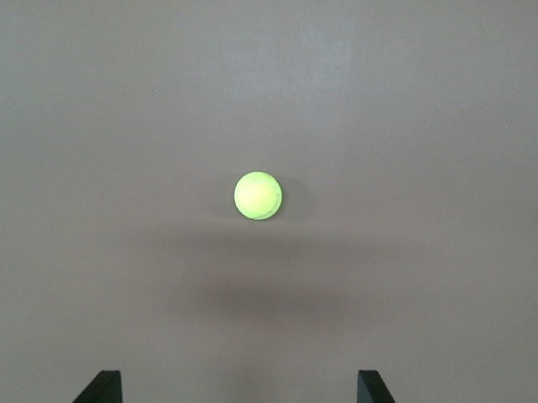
For the gripper to line up with the tennis ball, what vertical move in the tool frame is needed? 7.0 centimeters up in the wrist view.
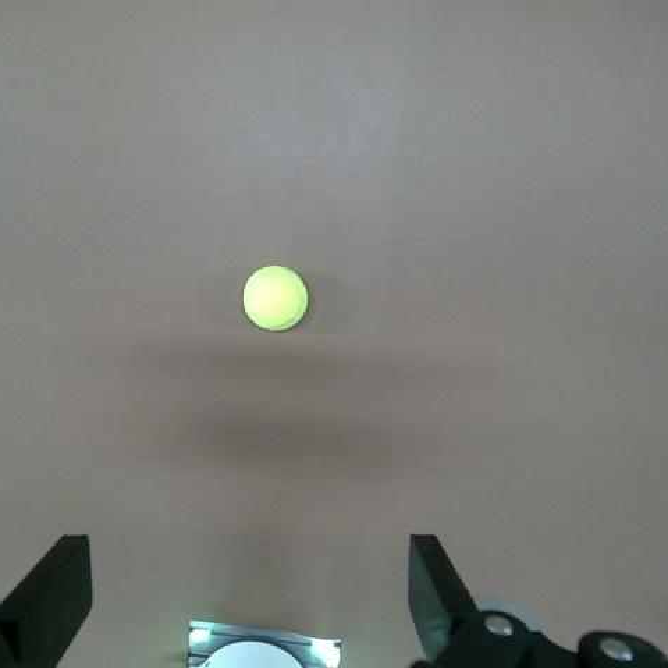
For the gripper to line up with the tennis ball, what vertical move in the tool frame is needed? 7.1 centimeters up in the wrist view.
